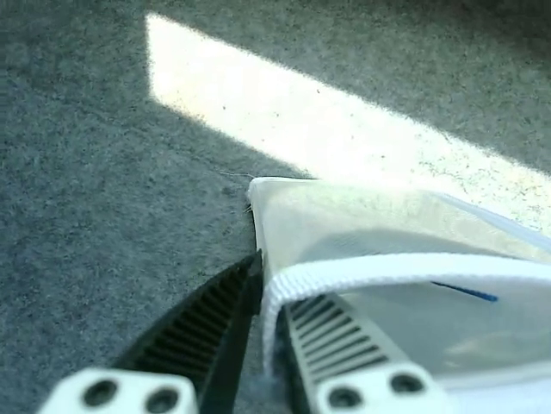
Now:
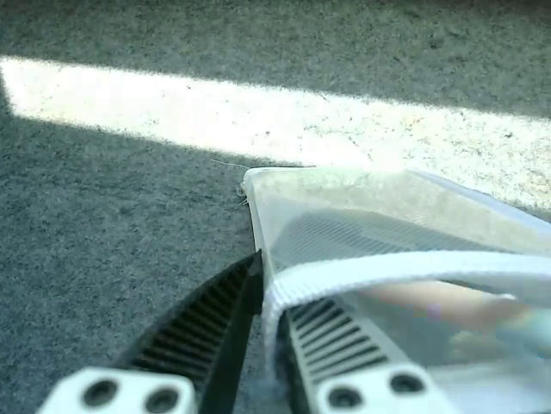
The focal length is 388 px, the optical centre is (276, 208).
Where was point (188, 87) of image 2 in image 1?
[318, 91]
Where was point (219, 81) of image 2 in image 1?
[348, 93]
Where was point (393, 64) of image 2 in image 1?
[526, 125]
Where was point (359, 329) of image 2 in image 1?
on the gripper
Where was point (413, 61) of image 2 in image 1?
[547, 129]
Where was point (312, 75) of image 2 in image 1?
[442, 113]
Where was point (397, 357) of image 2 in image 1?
on the gripper
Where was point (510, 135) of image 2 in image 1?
out of view
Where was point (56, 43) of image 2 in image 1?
[205, 14]
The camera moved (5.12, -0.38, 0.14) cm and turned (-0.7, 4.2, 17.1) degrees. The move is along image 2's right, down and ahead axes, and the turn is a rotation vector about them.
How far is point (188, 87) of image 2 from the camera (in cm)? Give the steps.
In image 1: (318, 91)
Lens distortion: small
Corrected for the turn = (318, 91) rotated by (0.7, -4.2, -17.1) degrees = (253, 83)
Parallax in x = 253 - 188 = 65 px
Pixels from centre = 253 - 276 = -23 px
Depth = (focal length · move right - pixels from centre · move ahead) / parallax = (388 · 5.12 - (-23) · 0.14) / 65 = (1986.56 - (-3.22)) / 65 = 1989.78 / 65 = 30.6 cm
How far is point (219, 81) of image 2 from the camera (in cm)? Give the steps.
In image 1: (348, 93)
Lens distortion: small
Corrected for the turn = (348, 93) rotated by (0.7, -4.2, -17.1) degrees = (282, 77)
Parallax in x = 282 - 219 = 63 px
Pixels from centre = 282 - 276 = 6 px
Depth = (focal length · move right - pixels from centre · move ahead) / parallax = (388 · 5.12 - 6 · 0.14) / 63 = (1986.56 - 0.84) / 63 = 1985.72 / 63 = 31.5 cm
